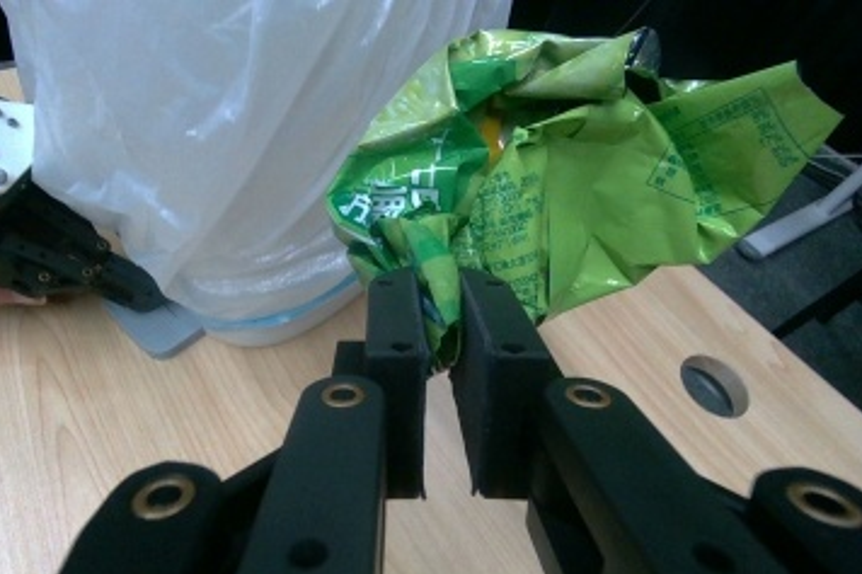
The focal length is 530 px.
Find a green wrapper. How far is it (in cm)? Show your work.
Position in the image: (555, 170)
Opposite edges: (533, 34), (632, 285)
Size in the image = √((632 − 533)² + (285 − 34)²) = 270 px
Physical size ≈ 6.6 cm
Depth = focal length × physical size / size in the image = 530 × 6.6 / 270 = 13.0 cm
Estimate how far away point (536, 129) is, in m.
0.115
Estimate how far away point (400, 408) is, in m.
0.078
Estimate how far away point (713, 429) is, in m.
0.356
